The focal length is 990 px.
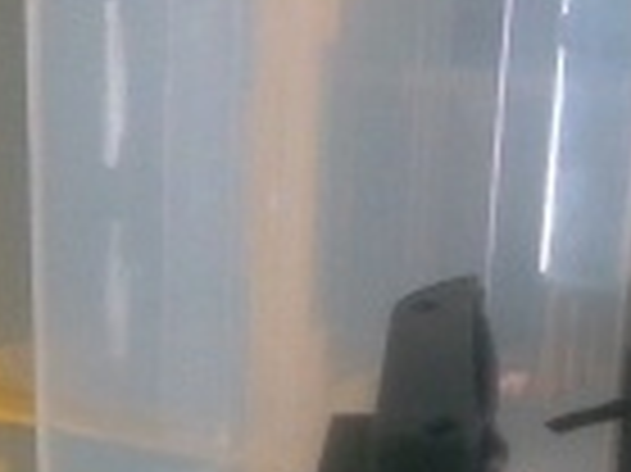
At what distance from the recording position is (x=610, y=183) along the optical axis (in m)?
0.089

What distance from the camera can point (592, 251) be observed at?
9.0cm

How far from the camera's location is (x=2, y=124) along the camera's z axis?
0.243 meters

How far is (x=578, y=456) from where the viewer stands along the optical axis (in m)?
0.092

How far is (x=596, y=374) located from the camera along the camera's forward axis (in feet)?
0.299

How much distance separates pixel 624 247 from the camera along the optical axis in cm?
9.0

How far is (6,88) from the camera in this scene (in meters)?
0.241

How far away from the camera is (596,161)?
8.9 centimetres

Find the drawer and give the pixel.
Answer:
(288, 111)
